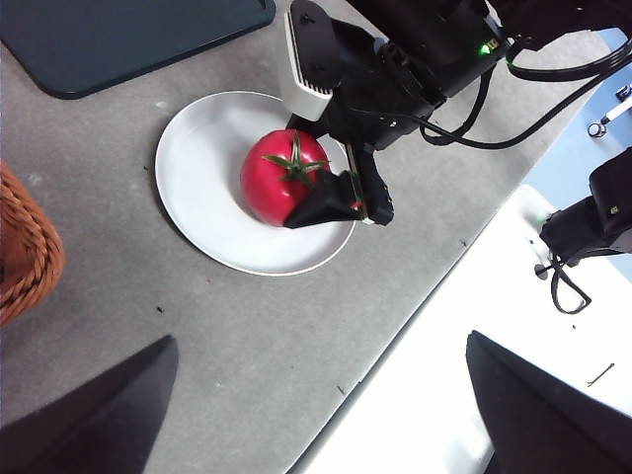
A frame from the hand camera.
### what's the real distance the surface at 476,375 to the surface at 6,380
301 millimeters or so.

### Can you tell how far the surface at 6,380 is from the camera?
Somewhere near 286 millimeters.

### Compute the depth of the surface at 487,188 in camera coordinates.
The camera is 544 millimeters from the surface at 487,188.

### Report the depth value at the surface at 553,325.
496 millimeters or so.

### Determine whether the surface at 304,145 or the surface at 476,375 is closer to the camera.
I'd say the surface at 476,375.

